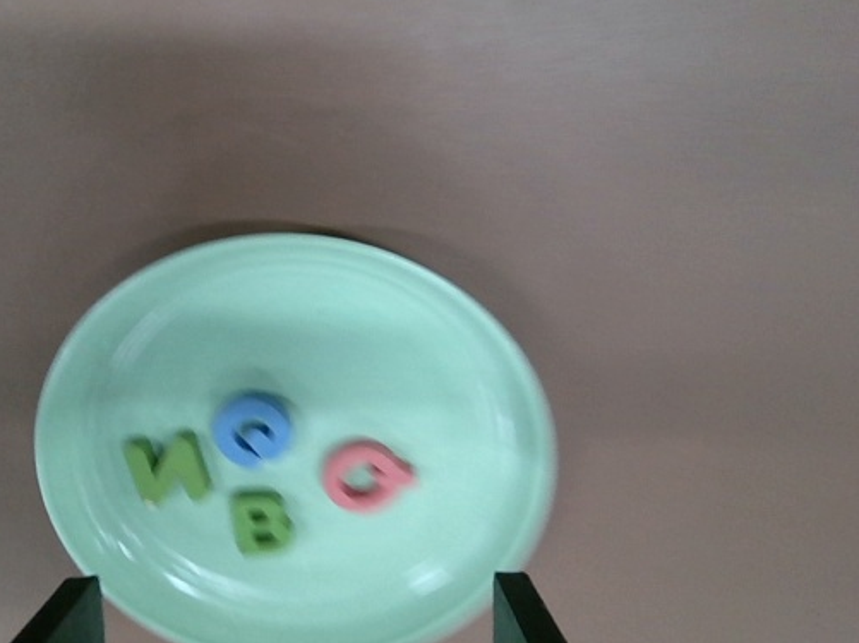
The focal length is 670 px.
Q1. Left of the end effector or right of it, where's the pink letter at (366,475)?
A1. right

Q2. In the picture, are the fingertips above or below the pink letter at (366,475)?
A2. below

